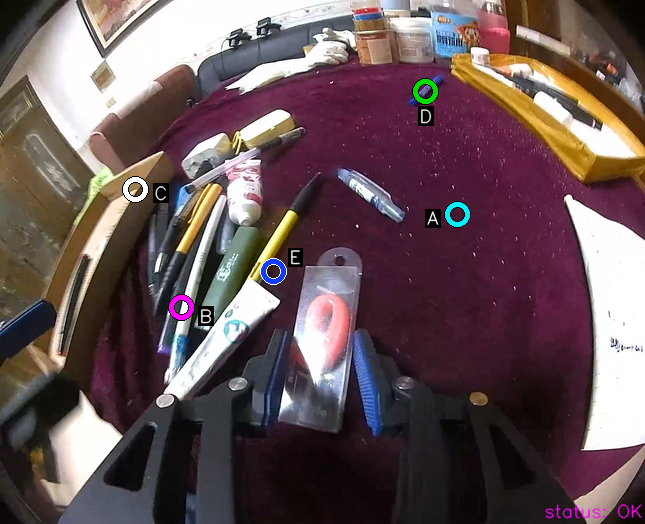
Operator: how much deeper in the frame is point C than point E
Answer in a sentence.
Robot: In this image, point C is behind point E by roughly 13.7 cm.
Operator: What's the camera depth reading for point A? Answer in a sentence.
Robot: The camera is separated from point A by 15.2 cm.
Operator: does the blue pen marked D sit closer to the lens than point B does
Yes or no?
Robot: no
